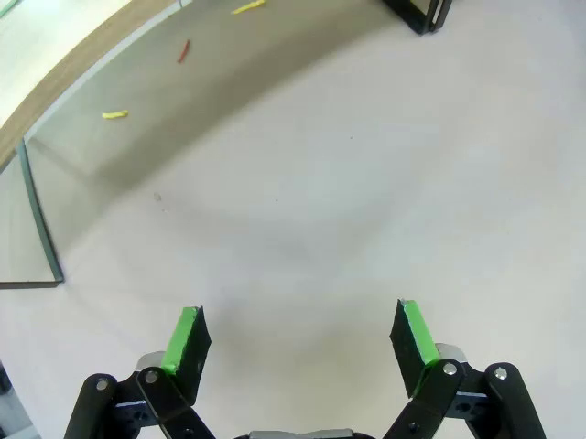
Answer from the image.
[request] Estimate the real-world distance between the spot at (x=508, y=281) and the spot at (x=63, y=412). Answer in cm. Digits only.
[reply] 43.8
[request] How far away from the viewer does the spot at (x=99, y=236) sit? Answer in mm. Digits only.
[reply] 257
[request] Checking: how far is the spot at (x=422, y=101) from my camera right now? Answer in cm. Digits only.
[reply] 23.5
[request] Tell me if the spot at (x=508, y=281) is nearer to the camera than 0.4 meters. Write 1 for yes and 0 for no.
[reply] 1
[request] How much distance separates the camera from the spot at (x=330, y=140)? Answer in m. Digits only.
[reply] 0.240
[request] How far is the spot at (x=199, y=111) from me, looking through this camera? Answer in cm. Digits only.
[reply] 25.5
